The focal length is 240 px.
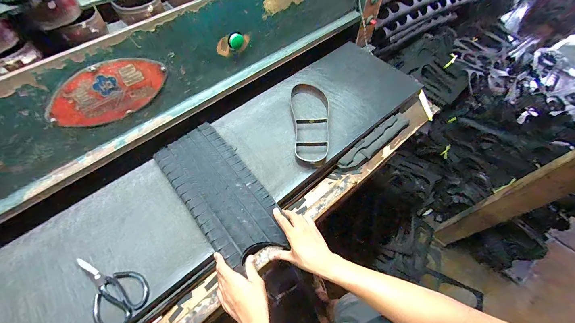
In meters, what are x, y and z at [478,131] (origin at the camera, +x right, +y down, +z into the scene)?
(1.144, -0.180, 1.452)

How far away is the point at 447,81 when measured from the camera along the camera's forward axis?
148.7 cm

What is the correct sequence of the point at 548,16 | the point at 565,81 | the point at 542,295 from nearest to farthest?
the point at 542,295 < the point at 565,81 < the point at 548,16

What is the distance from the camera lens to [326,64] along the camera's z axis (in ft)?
2.845

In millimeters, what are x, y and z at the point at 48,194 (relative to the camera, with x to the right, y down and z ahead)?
(-535, 75, 543)

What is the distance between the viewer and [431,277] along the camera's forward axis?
138.6 cm

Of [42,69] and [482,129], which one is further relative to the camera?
[482,129]

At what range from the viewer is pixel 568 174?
898mm

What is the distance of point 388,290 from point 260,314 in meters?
0.240

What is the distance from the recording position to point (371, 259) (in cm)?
146.2

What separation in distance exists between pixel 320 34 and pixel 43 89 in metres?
0.713

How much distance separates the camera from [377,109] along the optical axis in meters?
0.769

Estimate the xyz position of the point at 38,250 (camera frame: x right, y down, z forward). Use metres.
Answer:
(-0.564, 0.202, 0.549)

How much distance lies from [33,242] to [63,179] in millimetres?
165

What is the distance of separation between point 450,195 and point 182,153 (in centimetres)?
139.0

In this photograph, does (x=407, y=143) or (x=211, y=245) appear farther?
(x=407, y=143)

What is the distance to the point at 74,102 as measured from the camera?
0.478 meters

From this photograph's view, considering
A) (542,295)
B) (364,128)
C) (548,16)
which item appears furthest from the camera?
(548,16)

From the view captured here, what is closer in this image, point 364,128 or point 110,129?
point 110,129

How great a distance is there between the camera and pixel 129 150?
608 millimetres

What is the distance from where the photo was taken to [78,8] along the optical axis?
1.423 ft

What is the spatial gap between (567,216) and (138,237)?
188.2 cm

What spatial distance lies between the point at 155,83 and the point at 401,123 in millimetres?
712
